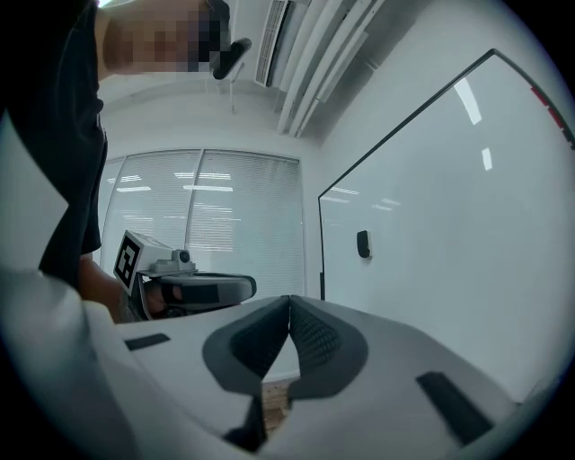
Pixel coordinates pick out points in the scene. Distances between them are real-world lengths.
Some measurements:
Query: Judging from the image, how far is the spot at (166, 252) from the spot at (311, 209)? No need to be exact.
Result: 4ft
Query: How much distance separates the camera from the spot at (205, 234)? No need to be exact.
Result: 4ft
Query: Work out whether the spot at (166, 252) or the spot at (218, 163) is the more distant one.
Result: The spot at (218, 163)
